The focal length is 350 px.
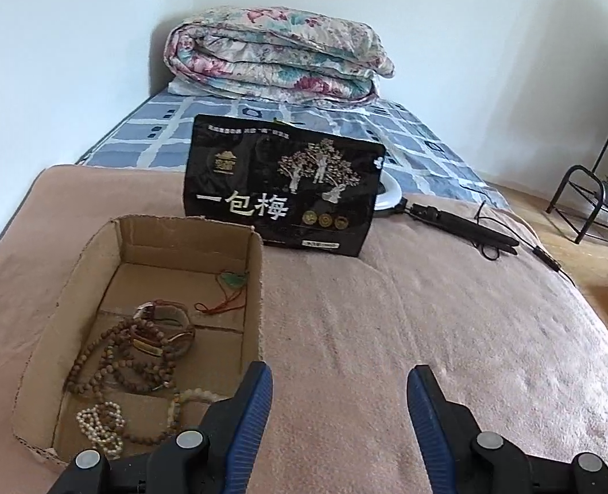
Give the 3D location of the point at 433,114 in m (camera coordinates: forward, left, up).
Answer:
(1.649, -0.645, 0.696)

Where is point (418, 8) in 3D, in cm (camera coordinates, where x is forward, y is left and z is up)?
(130.9, -49.0, 112.3)

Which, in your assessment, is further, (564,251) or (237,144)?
(564,251)

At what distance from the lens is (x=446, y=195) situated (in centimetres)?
74.6

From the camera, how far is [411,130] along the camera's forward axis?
118.7 centimetres

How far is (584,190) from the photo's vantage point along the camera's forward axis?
5.352ft

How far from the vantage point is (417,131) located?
1.19 meters

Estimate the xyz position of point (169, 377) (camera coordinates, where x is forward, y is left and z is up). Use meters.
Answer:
(0.256, 0.110, -0.101)

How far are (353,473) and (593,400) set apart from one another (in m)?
0.35

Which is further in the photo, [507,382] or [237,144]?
[237,144]

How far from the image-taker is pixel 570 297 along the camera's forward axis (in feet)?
1.63

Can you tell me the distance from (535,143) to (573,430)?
2.03m

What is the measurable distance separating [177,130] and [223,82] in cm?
34.8

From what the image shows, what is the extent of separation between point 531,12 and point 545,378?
1.91m

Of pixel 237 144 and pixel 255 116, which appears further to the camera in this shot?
pixel 255 116

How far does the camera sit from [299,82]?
1.07m

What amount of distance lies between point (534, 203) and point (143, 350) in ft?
7.43

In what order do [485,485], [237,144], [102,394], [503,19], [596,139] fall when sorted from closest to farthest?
[485,485], [102,394], [237,144], [503,19], [596,139]

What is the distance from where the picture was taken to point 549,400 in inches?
12.24

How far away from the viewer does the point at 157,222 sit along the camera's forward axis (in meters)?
0.35

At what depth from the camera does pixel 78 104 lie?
0.56m

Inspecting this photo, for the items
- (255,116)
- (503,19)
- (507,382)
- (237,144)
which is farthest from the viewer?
(503,19)

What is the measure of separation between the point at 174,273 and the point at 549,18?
7.009 ft
